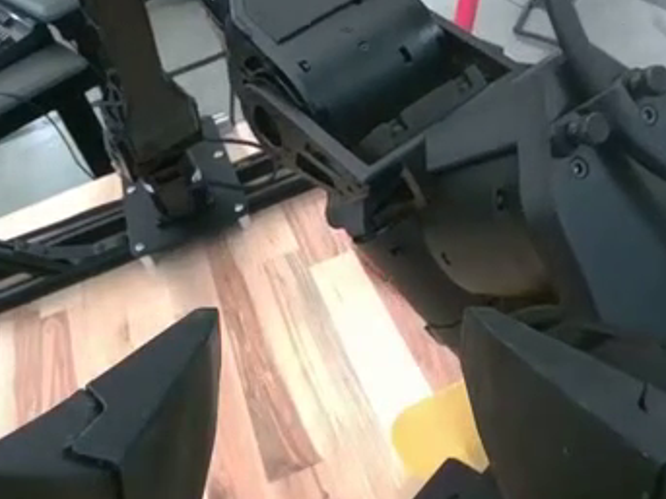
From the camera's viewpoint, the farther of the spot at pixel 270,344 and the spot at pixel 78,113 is the spot at pixel 78,113.
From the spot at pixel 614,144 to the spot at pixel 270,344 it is 39.7 centimetres.
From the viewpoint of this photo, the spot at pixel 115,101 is 51.0 centimetres away.
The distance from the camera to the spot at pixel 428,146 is 20.3 centimetres.
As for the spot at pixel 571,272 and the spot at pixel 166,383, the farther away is the spot at pixel 571,272.
